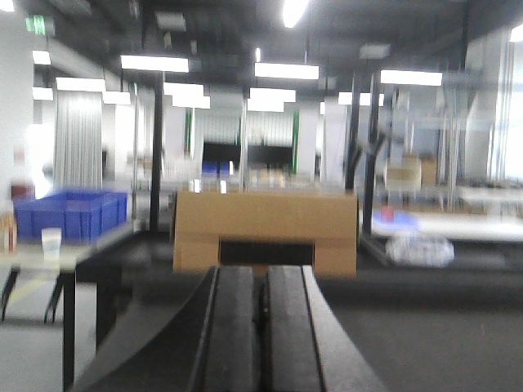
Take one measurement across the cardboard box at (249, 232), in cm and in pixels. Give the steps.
Real size ≈ 46.2 cm
Opposite edges: (175, 230), (355, 236)
Apparent size = √((355 − 175)² + (236 − 230)²) = 180 px
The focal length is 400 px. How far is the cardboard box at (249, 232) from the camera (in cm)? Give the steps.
Depth = focal length × real size ÷ apparent size = 400 × 46.2 ÷ 180 = 102.7 cm
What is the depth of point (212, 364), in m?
0.07
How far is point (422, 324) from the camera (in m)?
0.98
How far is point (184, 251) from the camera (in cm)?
101.1
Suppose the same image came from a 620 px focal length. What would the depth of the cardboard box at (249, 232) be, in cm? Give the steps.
Depth = focal length × real size ÷ apparent size = 620 × 46.2 ÷ 180 = 159.1 cm
